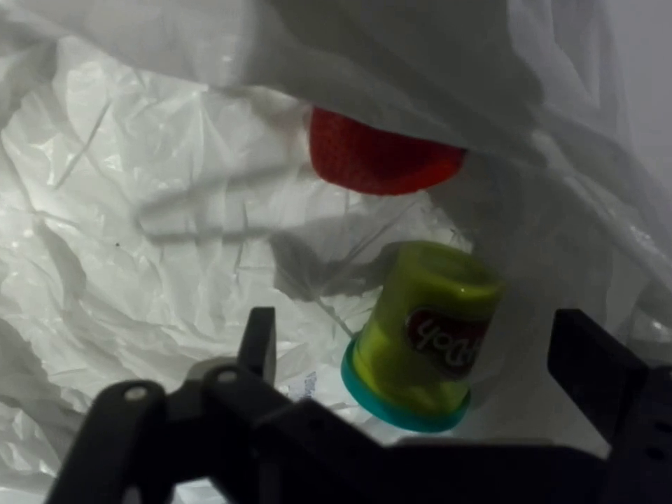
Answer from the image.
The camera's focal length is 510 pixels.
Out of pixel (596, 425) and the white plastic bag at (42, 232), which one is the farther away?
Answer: white plastic bag at (42, 232)
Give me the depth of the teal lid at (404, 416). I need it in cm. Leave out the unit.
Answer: 18
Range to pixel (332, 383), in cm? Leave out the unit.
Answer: 23
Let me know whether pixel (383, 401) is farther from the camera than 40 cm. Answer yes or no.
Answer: No
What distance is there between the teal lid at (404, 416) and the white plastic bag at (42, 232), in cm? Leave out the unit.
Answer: 15
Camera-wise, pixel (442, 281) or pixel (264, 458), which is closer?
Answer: pixel (264, 458)
